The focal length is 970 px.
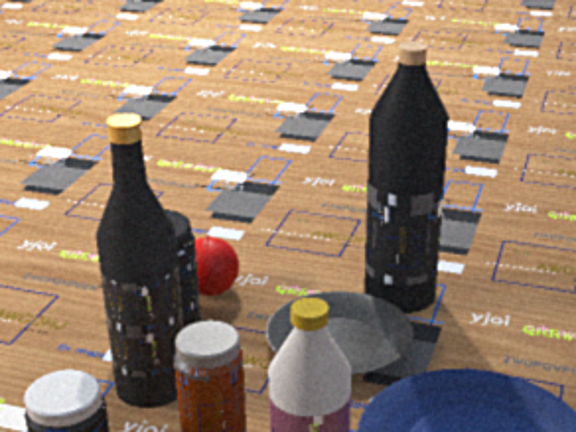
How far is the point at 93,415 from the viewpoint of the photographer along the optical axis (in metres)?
0.855

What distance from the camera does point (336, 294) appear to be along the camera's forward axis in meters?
1.148

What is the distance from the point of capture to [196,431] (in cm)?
87.4

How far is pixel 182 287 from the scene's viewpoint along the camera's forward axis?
105.5 cm

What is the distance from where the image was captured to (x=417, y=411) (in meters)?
0.968

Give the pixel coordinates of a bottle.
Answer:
(310, 421)

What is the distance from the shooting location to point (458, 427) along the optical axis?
0.950 meters

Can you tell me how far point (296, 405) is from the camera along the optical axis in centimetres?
77.9

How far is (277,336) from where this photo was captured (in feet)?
3.532

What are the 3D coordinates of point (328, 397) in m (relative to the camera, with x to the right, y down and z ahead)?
(0.033, 0.147, 0.777)
